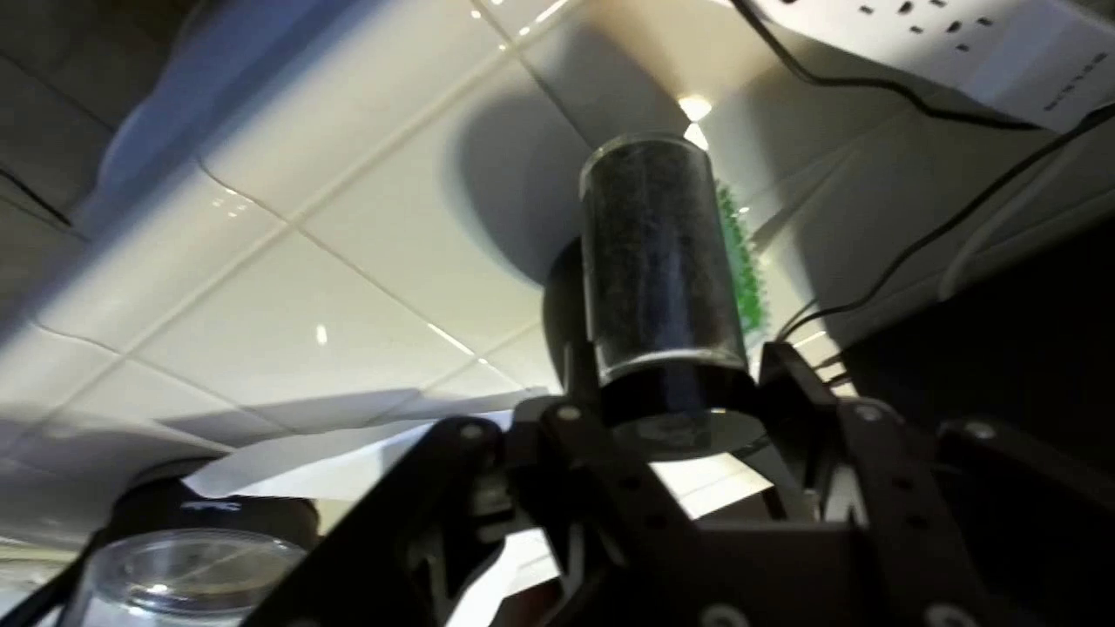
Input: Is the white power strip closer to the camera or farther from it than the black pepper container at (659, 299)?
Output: Farther
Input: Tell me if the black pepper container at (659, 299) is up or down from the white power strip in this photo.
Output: Down
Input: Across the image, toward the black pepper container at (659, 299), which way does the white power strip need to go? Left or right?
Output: Left
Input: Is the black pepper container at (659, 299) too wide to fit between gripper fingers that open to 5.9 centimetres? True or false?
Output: False
